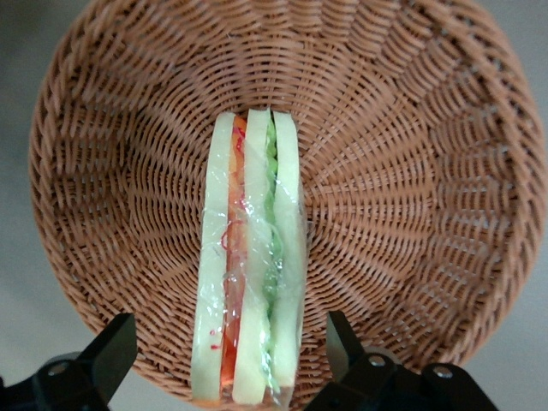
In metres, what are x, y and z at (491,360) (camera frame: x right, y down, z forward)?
(0.168, 0.117, 0.257)

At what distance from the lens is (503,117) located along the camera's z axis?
160 mm

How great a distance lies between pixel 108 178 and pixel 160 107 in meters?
0.063

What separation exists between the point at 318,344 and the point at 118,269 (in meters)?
0.160

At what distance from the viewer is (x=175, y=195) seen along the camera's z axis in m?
0.236

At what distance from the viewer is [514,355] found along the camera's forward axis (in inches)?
9.98

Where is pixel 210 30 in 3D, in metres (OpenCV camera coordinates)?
(-0.039, -0.107, 0.197)

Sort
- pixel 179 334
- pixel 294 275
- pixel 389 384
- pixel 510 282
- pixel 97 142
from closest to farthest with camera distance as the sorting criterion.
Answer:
pixel 389 384, pixel 294 275, pixel 510 282, pixel 97 142, pixel 179 334

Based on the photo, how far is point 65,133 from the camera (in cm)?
19.7

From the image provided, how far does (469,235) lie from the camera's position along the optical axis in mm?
198

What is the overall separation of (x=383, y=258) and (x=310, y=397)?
10.9 centimetres

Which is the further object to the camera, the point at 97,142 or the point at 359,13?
the point at 97,142

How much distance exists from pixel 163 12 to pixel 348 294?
21.3 centimetres

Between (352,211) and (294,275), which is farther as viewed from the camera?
(352,211)

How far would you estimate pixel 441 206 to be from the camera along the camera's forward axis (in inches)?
8.43

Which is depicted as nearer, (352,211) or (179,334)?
(352,211)

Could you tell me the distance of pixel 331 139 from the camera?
213mm

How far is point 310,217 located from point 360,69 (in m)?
0.098

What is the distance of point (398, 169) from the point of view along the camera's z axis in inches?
8.27

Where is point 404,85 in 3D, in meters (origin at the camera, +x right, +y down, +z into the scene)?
(0.076, -0.074, 0.195)

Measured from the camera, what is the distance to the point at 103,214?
0.234 metres

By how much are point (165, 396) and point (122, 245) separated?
16.2 centimetres

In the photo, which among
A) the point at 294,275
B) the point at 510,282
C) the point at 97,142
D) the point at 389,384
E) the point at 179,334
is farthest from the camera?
the point at 179,334
